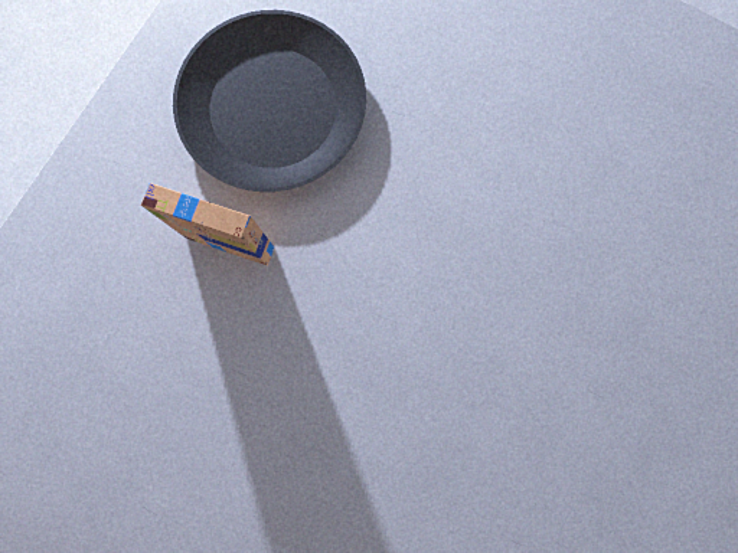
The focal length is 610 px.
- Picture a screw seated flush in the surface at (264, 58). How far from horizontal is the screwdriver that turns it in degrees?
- About 90 degrees.
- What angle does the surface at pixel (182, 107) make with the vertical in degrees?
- About 52 degrees.
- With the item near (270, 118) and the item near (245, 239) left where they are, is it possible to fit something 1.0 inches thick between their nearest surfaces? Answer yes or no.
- Yes.
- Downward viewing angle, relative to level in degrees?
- About 81 degrees.
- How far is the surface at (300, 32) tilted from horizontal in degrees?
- About 37 degrees.
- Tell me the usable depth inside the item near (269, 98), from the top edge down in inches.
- About 0.8 inches.
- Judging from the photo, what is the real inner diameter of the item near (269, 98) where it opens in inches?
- About 7.2 inches.
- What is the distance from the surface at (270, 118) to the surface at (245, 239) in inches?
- About 7.1 inches.
